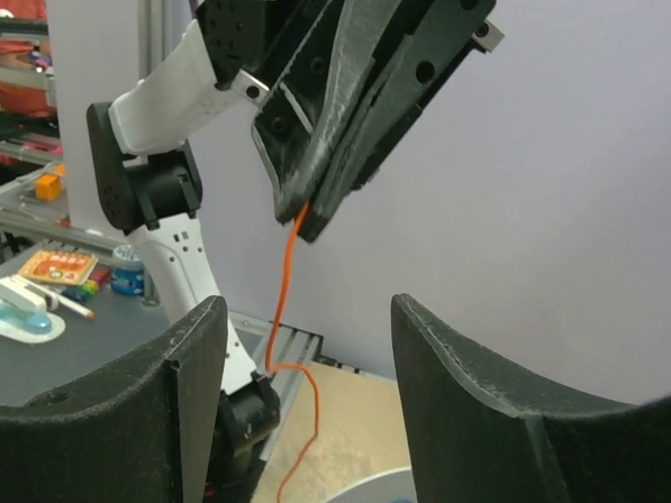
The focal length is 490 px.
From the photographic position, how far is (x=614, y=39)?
550 mm

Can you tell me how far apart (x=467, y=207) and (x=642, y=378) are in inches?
14.57

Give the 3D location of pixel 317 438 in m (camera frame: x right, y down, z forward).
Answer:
(-0.025, 0.255, 0.663)

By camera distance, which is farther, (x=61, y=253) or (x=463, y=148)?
(x=61, y=253)

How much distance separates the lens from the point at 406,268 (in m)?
0.744

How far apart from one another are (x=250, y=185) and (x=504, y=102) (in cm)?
37.3

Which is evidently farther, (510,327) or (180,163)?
(510,327)

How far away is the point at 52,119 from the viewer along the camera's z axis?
4.713 ft

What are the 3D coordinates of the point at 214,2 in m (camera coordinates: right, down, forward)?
(-0.080, -0.164, 0.316)

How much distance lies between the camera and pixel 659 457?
40mm

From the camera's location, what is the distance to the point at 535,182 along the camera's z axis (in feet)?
2.099

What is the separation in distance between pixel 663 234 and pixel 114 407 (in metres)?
0.721

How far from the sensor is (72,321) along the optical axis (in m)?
0.767

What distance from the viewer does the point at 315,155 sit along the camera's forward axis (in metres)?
0.160

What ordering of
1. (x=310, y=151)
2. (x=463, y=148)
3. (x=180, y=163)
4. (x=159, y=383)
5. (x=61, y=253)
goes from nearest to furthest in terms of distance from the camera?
(x=159, y=383)
(x=310, y=151)
(x=180, y=163)
(x=463, y=148)
(x=61, y=253)

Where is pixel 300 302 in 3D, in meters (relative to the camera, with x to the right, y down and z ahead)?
(-0.060, 0.086, 0.823)

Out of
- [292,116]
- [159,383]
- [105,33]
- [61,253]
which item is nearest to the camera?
[159,383]

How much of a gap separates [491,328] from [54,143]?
1.345 m

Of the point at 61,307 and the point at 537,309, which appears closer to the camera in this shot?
the point at 537,309

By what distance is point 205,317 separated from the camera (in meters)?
0.118

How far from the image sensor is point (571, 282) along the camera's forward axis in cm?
68.9

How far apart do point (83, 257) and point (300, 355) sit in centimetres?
43.9

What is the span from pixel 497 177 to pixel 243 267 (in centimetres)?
42.3
